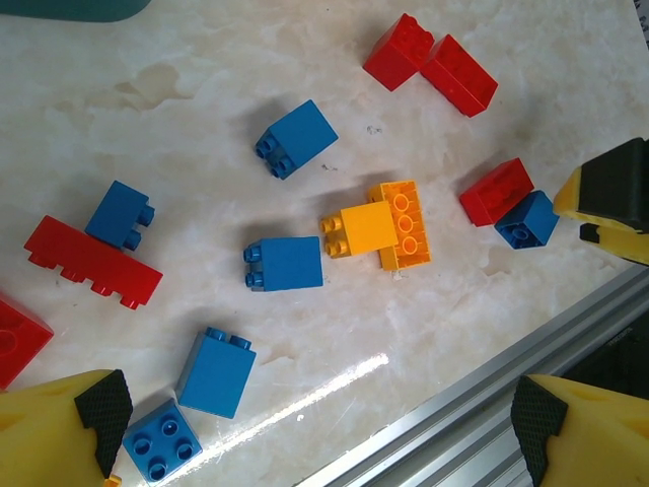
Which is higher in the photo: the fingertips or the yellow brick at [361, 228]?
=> the yellow brick at [361, 228]
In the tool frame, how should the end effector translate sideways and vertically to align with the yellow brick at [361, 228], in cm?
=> 2.7cm right, then 3.4cm down
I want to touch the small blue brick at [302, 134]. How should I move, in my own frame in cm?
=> 1.2cm left, then 2.4cm up, then 19.3cm forward
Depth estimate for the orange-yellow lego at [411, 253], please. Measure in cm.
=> about 29.2cm
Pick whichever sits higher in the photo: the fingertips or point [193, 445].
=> the fingertips
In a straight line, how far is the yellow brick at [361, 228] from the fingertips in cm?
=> about 18.1cm
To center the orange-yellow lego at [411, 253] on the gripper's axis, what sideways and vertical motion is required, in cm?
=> 6.6cm right, then 6.0cm down
